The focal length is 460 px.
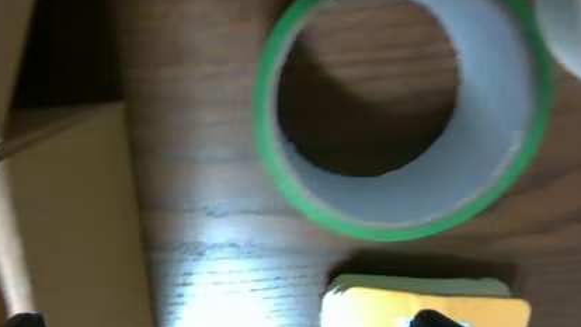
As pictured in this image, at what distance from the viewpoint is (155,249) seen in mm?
209

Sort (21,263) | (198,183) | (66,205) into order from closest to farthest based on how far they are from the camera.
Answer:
(21,263), (66,205), (198,183)

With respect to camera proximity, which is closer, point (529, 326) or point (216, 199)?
point (216, 199)

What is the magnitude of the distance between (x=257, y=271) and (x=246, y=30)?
0.109 metres

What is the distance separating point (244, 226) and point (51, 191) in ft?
0.335

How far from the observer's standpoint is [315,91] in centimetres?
19.4

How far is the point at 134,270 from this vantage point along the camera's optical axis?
7.62 inches

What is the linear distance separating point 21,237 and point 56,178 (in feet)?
0.079

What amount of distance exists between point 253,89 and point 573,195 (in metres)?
0.144

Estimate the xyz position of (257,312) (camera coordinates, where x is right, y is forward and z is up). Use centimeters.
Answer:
(-1.7, 22.1, -7.3)

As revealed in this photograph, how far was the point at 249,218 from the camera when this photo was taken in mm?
208

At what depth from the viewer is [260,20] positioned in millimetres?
185

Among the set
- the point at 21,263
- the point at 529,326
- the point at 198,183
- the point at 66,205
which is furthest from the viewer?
the point at 529,326

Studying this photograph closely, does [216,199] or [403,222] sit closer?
[403,222]

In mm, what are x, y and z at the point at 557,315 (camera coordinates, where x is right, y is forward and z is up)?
(123, 229, -71)

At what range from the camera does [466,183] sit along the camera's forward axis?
162 mm

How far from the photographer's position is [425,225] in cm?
15.7

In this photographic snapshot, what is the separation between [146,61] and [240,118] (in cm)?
4.6

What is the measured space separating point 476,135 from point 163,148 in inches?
4.88

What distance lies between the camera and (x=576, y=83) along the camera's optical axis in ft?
0.654

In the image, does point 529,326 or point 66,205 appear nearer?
point 66,205

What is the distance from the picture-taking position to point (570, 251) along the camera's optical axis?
0.721 ft

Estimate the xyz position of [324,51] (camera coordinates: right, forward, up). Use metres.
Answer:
(0.013, 0.190, 0.045)
